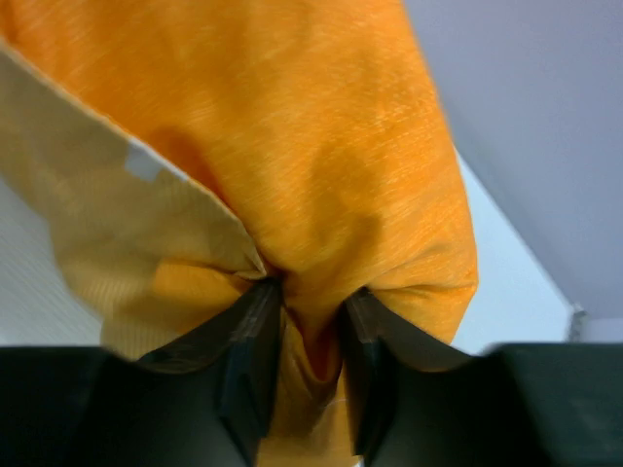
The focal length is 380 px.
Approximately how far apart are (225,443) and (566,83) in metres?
0.660

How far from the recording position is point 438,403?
4.8 centimetres

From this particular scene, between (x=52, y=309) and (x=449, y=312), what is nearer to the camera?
(x=449, y=312)

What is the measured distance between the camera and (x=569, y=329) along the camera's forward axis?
722mm

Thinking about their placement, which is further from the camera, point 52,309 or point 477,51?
point 477,51

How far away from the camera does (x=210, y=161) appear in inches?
4.68

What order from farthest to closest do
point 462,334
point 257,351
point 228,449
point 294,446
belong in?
1. point 462,334
2. point 294,446
3. point 257,351
4. point 228,449

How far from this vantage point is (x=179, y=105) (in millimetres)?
124

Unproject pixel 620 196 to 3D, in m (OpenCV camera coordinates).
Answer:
(0.488, -0.057, 0.594)

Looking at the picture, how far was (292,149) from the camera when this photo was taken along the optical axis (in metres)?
0.118

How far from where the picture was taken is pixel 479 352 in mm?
563

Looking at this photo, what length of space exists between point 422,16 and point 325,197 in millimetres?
605

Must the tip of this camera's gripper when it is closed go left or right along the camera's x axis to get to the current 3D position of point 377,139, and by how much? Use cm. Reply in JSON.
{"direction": "right", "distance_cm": 2.5}

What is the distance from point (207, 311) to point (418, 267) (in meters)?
0.073

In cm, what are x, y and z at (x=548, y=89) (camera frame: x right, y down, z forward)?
(35.4, -21.1, 56.1)

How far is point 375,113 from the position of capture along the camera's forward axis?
124 millimetres

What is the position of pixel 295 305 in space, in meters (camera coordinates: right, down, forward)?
(-0.005, 0.024, 0.124)

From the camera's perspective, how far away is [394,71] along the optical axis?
0.414 feet

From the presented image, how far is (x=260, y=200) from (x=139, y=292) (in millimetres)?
63

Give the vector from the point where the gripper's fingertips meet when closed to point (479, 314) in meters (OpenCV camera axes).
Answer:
(0.265, 0.108, 0.438)

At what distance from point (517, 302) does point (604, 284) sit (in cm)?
19.9

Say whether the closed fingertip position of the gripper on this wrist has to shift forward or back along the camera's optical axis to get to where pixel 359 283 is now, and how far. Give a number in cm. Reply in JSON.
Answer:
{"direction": "back", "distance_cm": 3.3}

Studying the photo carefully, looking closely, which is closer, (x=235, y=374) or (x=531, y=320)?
(x=235, y=374)

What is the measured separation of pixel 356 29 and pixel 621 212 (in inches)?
27.03

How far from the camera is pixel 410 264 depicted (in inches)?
4.96

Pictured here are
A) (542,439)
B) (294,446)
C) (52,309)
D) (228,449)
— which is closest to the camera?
(542,439)

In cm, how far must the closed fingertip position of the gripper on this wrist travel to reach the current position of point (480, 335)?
51.9
